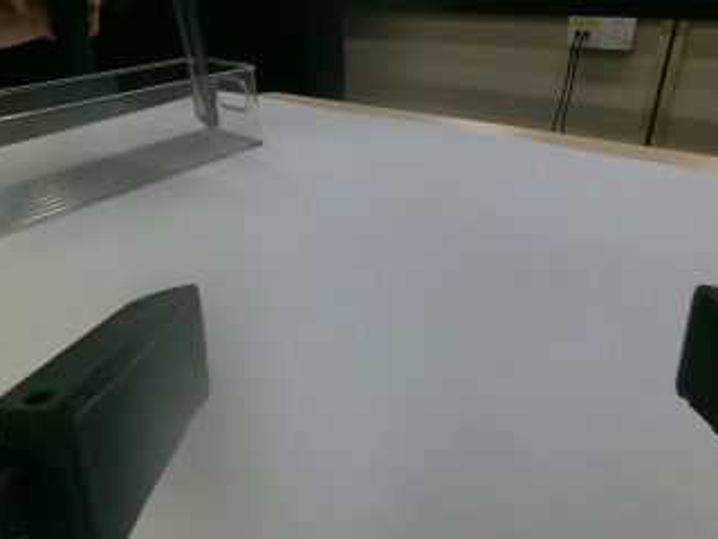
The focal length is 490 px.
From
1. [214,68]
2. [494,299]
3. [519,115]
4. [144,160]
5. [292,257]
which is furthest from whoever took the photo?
[519,115]

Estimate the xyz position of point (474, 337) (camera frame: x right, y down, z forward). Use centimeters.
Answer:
(5.3, 3.1, 22.0)

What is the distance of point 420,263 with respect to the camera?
277mm

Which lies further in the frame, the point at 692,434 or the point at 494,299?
the point at 494,299

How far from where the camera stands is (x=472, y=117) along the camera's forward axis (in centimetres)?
160.4

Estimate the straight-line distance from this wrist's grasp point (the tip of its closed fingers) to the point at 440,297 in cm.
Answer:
14.0

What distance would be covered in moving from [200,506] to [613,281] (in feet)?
0.705

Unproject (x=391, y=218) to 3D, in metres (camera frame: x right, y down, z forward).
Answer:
(0.023, -0.034, 0.330)

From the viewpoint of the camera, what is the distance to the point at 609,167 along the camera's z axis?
1.244 feet

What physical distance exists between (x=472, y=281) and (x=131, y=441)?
0.697 ft

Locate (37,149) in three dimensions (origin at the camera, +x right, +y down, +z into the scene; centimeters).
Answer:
(-21.9, -8.2, 34.9)

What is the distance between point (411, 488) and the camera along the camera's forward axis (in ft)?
0.527

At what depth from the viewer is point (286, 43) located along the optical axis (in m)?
1.377

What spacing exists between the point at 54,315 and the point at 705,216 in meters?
0.386

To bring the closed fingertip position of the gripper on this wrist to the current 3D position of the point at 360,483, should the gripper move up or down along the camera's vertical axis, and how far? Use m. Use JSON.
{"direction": "down", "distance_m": 0.065}

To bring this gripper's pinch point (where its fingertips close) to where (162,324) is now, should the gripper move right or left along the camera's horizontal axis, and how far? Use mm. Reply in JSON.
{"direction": "left", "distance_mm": 47}

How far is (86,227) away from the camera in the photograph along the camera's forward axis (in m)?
0.354

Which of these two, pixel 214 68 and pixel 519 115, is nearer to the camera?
pixel 214 68

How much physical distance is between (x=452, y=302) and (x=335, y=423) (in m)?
0.091

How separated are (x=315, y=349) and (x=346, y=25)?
1.735m

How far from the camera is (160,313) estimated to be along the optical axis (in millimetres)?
78

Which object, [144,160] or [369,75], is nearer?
[144,160]

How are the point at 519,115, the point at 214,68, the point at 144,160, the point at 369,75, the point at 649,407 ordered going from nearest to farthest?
the point at 649,407 < the point at 144,160 < the point at 214,68 < the point at 519,115 < the point at 369,75

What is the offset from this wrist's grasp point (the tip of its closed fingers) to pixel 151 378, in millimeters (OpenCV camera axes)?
(-47, 9, -40)

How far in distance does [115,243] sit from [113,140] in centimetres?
10.2

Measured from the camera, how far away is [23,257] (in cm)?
32.2

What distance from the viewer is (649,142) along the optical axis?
1337 mm
